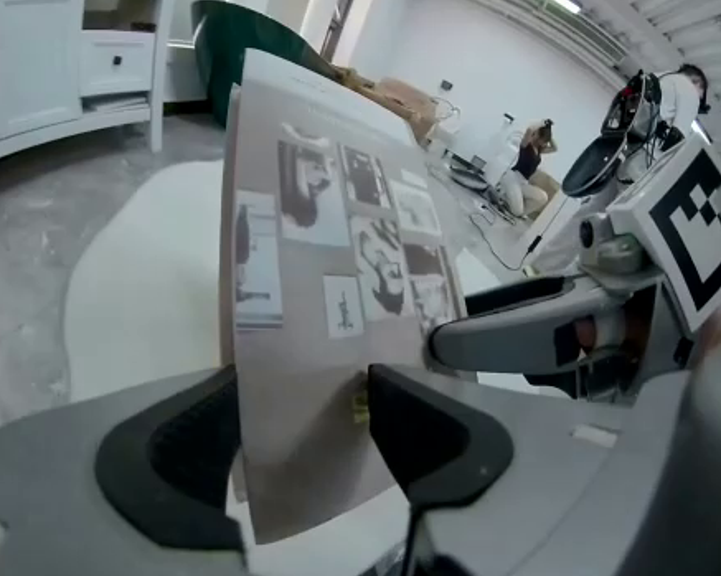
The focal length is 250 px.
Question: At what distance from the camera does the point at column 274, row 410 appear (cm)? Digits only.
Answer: 8.5

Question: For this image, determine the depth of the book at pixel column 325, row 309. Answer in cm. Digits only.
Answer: 10.3

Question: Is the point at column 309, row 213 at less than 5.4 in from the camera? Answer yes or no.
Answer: yes

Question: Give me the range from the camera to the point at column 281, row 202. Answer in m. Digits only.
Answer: 0.097

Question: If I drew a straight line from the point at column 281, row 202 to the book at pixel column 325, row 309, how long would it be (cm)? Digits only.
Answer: 4.9

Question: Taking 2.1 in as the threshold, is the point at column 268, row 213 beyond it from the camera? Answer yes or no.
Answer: yes

